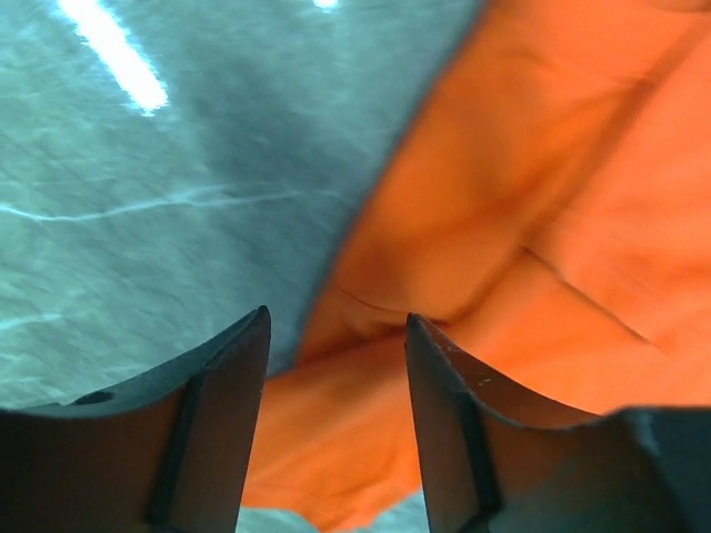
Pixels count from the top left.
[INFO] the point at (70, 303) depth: 6 inches
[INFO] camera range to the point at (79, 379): 7 inches
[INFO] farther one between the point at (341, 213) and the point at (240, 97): the point at (341, 213)
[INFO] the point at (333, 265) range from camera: 7 inches
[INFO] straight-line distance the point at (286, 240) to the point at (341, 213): 1 inch
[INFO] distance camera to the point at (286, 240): 6 inches
